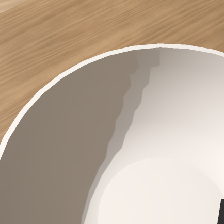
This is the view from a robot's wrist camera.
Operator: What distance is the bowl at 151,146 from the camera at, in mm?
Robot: About 225 mm.
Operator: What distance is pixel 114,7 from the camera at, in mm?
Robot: About 293 mm.
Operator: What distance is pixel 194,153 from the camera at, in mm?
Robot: About 224 mm.
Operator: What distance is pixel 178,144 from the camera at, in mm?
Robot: About 226 mm.
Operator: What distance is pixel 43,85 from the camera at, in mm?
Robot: About 252 mm.
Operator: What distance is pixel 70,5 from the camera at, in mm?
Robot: About 293 mm.
